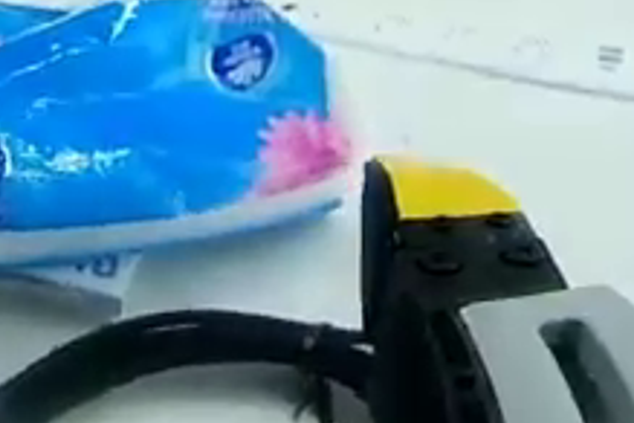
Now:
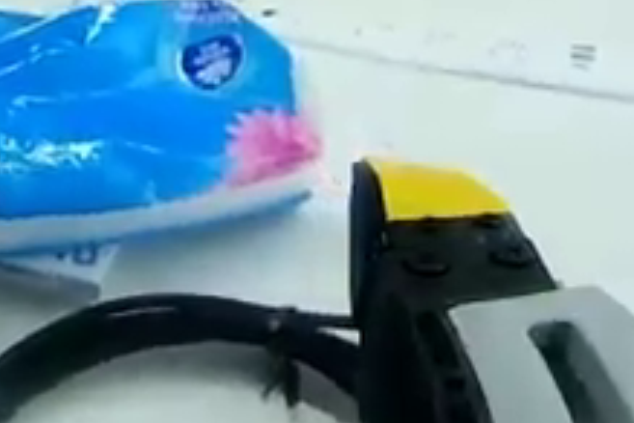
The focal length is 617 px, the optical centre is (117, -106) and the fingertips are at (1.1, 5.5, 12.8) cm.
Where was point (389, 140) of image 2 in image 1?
[405, 136]
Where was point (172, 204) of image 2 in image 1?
[200, 214]
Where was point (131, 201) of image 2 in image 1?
[157, 211]
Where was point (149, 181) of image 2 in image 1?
[178, 190]
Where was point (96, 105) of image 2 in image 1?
[121, 108]
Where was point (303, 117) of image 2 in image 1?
[335, 120]
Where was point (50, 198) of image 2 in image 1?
[72, 208]
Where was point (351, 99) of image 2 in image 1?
[370, 96]
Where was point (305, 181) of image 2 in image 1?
[336, 188]
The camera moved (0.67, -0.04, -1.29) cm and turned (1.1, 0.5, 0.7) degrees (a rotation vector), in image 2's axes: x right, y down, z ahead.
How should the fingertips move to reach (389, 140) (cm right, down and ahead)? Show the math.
In image 1: (405, 136)
Lens distortion: too large to triangulate
Depth by eye: about 23.3 cm
Right of the camera: about 11.7 cm
Down from the camera: about 10.6 cm
From the fingertips = (right, down, depth) - fingertips = (11.7, 10.6, 23.3) - (1.1, 5.5, 12.8) = (10.6, 5.1, 10.5) cm
Between the fingers? no
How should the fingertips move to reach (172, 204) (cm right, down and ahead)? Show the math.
In image 1: (200, 214)
Lens distortion: too large to triangulate
Depth by eye: about 16.6 cm
Right of the camera: about 1.6 cm
Down from the camera: about 9.2 cm
From the fingertips = (right, down, depth) - fingertips = (1.6, 9.2, 16.6) - (1.1, 5.5, 12.8) = (0.5, 3.7, 3.8) cm
Between the fingers? no
